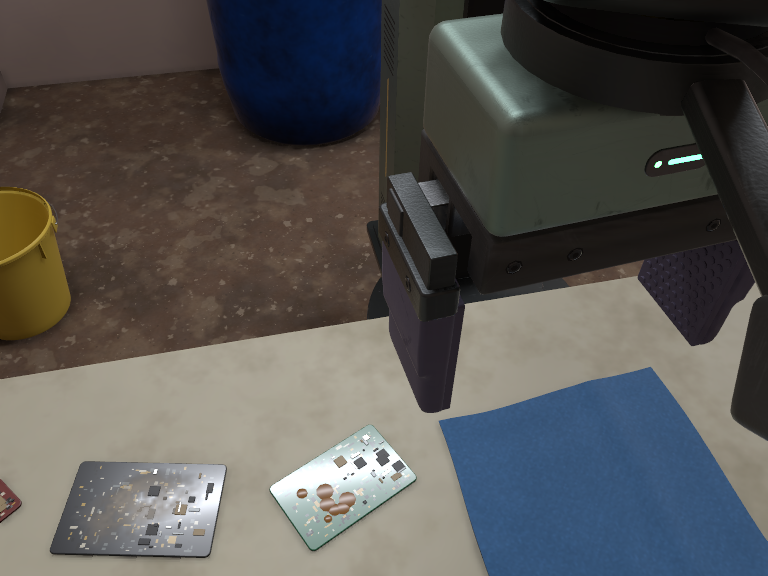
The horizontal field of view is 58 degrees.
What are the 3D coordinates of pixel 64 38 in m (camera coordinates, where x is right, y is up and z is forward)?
(-1.076, 0.840, 2.319)

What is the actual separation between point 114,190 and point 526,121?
2047 mm

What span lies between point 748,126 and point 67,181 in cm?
216.9

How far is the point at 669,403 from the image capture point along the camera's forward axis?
430 mm

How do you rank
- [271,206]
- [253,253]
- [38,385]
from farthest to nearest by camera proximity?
[271,206]
[253,253]
[38,385]

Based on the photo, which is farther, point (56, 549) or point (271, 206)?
point (271, 206)

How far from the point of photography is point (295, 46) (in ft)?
6.219

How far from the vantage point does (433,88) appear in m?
0.185

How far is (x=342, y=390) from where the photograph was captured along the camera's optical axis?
43.4cm

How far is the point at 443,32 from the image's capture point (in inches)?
6.94

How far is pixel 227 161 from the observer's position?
6.948ft

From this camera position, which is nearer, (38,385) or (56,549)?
(56,549)

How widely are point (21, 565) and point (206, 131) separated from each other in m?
2.022

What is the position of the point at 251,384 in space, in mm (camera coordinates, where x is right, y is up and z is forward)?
(-84, -61, 436)

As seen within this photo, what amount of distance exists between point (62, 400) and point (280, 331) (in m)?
1.221

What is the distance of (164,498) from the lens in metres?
0.379

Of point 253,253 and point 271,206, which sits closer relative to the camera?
point 253,253

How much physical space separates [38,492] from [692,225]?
362mm

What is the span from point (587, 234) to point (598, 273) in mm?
1701

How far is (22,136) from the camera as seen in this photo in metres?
2.192

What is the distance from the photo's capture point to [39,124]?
224.1cm

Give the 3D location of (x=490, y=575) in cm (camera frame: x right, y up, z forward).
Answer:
(5.5, -14.8, 35.3)

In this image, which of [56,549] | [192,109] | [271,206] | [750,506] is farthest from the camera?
[192,109]
